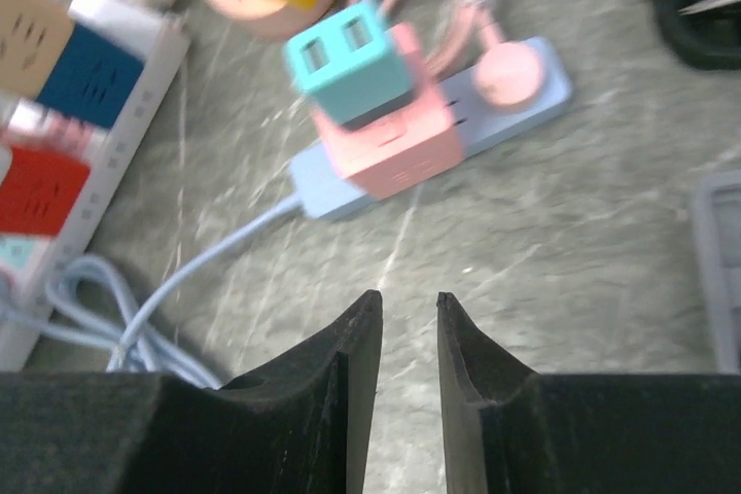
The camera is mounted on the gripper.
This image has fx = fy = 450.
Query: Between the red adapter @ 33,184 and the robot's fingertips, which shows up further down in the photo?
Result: The robot's fingertips are further down in the photo.
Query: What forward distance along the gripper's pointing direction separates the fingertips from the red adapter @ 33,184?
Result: It's 4.9 in.
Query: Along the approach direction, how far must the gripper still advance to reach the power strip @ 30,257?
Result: 4.4 in more.
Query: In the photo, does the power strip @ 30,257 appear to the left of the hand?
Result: yes
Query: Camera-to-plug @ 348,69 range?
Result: Approximately 6.6 in.
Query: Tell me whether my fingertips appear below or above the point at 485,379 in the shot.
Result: The fingertips appear above the point at 485,379 in the shot.
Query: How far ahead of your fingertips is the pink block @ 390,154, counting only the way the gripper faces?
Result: The pink block @ 390,154 is 3.3 in ahead.
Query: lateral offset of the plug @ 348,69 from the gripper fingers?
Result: My estimate is 0.9 in left.
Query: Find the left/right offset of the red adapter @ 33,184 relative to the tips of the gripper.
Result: I'd say 9.4 in left.
